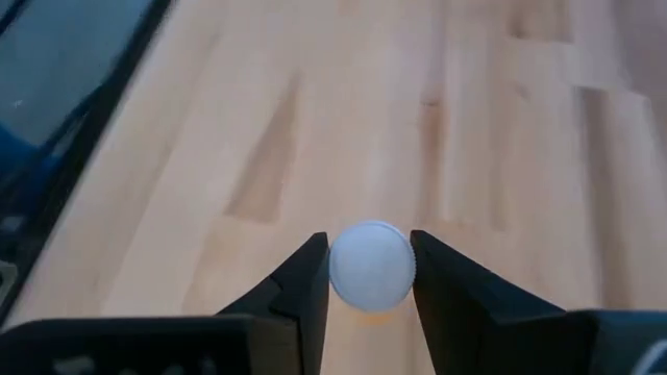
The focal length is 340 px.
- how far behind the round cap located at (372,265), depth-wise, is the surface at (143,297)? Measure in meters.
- Looks like 0.084 metres.
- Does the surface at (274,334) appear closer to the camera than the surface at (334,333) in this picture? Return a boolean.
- True
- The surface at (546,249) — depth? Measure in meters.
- Maybe 0.187 metres.
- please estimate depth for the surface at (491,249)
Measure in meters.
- I'd estimate 0.187 metres.
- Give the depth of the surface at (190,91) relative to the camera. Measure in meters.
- Estimated at 0.239 metres.
